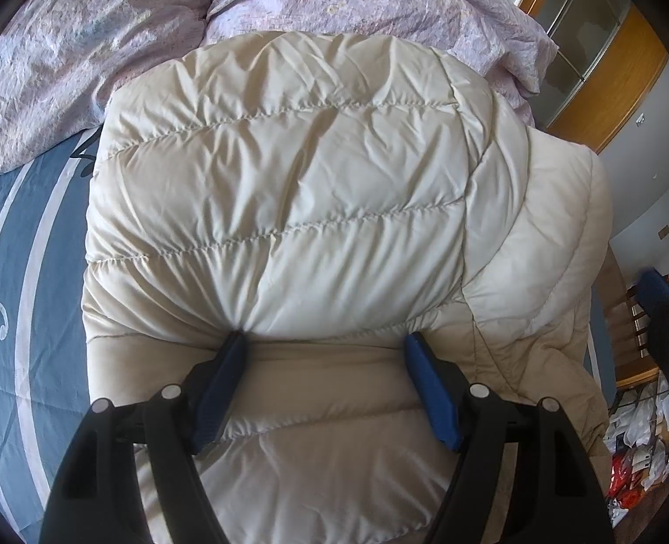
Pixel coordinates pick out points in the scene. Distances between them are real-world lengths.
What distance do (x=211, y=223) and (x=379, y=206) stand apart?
56 millimetres

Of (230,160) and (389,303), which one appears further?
(389,303)

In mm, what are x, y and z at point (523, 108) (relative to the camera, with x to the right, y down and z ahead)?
(326, -279, 316)

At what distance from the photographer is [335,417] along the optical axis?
9.1 centimetres

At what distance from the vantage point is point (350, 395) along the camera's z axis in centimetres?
9.7

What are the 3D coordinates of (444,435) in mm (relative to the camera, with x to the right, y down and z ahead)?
(34, 50, 67)

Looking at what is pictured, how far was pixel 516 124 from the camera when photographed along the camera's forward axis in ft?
0.30

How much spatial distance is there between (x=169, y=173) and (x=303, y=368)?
8.9 centimetres

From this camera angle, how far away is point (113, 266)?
7.8 cm

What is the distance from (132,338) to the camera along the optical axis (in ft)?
0.29

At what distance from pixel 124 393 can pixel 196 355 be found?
3.6 centimetres

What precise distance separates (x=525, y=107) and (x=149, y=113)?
529 mm

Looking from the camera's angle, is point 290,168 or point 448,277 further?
point 448,277

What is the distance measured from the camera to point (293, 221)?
0.287ft

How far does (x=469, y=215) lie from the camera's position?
0.09m

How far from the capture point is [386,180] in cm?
8.6

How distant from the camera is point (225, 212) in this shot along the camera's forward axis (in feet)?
0.27

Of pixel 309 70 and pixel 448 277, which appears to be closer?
pixel 309 70

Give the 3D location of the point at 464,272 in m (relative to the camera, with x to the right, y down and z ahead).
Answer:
(0.056, 0.000, 0.107)

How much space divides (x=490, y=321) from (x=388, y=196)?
79 mm

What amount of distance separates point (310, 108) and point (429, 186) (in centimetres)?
5.0
